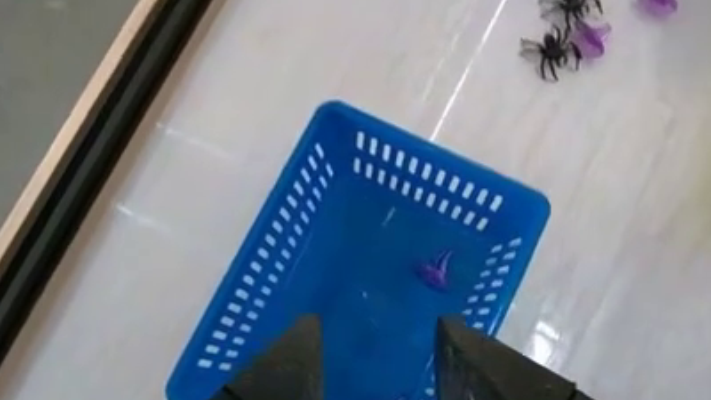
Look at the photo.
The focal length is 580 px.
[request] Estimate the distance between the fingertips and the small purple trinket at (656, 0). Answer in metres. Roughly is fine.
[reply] About 0.32 meters straight-line.
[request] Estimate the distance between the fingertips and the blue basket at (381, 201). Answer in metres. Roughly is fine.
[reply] About 0.20 meters straight-line.
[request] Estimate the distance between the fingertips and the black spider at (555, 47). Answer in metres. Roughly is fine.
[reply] About 0.27 meters straight-line.
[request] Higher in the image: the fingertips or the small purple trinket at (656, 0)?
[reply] The small purple trinket at (656, 0) is higher in the image.
